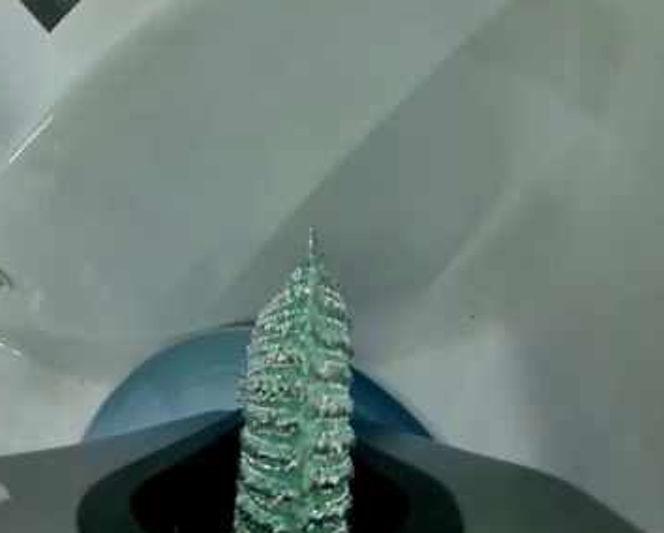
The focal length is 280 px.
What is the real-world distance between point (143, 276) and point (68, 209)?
0.043m

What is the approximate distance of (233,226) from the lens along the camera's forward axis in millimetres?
92

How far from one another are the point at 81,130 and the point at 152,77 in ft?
0.106

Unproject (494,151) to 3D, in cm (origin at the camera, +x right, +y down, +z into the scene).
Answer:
(4.8, -3.3, 7.7)

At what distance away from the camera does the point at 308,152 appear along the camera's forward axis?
7.8 cm

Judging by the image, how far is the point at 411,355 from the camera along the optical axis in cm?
12.6

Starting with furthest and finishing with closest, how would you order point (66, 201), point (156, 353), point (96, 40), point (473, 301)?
point (156, 353) → point (473, 301) → point (66, 201) → point (96, 40)

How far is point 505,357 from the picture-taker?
0.110 metres

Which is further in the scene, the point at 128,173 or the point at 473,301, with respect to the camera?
the point at 473,301

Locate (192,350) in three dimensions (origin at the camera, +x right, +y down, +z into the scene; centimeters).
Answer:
(-8.0, 4.9, 14.6)

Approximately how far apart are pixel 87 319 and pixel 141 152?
129 mm

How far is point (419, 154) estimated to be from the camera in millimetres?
79

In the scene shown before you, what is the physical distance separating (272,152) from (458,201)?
0.195 feet

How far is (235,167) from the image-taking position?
79 millimetres

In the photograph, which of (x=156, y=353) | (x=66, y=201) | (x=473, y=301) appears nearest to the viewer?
(x=66, y=201)

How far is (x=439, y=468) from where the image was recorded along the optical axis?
0.210ft

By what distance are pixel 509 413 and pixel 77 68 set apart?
0.198 metres

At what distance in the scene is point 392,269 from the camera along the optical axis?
11.0 cm

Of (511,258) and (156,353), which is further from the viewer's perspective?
(156,353)

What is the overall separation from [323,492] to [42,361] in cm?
26.6

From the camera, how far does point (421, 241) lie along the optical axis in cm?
10.0

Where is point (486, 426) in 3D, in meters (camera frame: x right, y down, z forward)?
(0.066, 0.065, 0.104)

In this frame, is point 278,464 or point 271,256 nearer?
point 278,464
